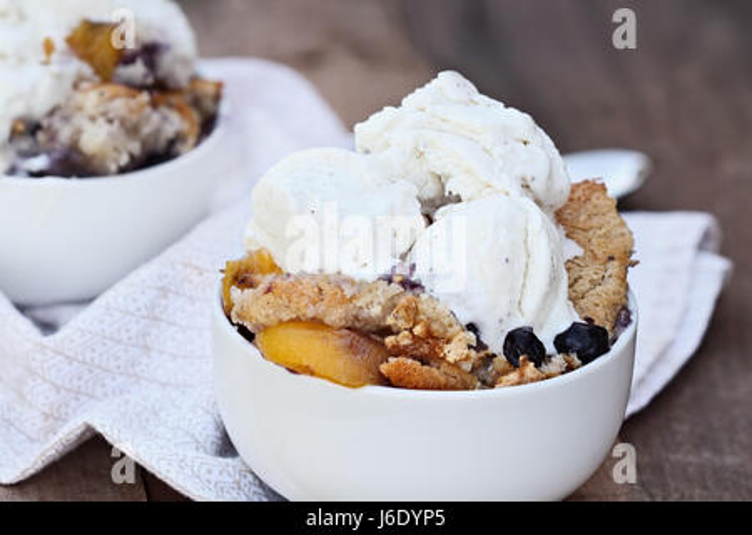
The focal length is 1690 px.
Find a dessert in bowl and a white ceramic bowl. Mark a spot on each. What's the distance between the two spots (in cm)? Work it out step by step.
Dessert in bowl: at (428, 313), depth: about 44.5 cm
White ceramic bowl: at (418, 430), depth: about 43.5 cm
Difference across the image: about 3.0 cm
Depth difference = 44.5 - 43.5 = 1.0 cm
Distance = sqrt(difference across the image^2 + depth difference^2) = sqrt(3.0^2 + 1.0^2) = 3.2 cm
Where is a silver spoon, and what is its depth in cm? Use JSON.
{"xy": [610, 169], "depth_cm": 72.2}
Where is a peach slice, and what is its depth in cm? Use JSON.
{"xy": [325, 351], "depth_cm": 43.7}
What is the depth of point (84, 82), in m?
0.609
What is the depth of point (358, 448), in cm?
44.1
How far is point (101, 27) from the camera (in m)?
0.618
